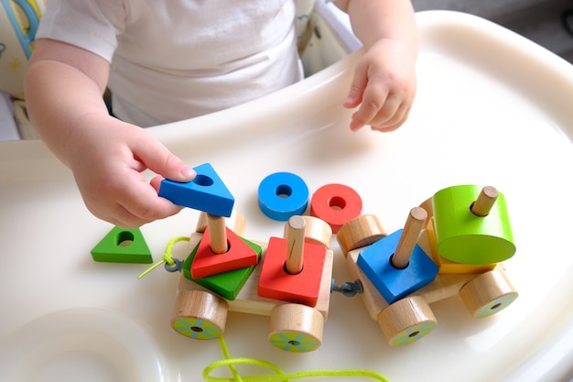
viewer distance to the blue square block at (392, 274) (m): 0.569
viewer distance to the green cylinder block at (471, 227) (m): 0.553
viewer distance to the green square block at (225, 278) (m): 0.559
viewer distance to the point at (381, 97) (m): 0.661
